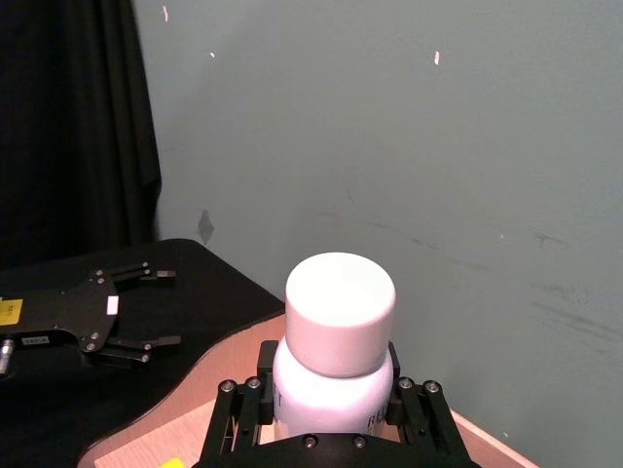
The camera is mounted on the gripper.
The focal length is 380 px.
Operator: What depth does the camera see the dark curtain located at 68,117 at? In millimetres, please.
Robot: Approximately 831 mm
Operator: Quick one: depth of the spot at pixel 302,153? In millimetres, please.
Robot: Approximately 533 mm
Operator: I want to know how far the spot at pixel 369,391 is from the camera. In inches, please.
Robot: Approximately 5 in
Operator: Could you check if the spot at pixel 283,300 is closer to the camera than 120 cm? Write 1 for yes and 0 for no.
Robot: 1
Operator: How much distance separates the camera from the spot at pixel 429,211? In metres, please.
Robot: Approximately 0.40 m
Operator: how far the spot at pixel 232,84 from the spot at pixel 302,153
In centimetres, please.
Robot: Approximately 20 cm
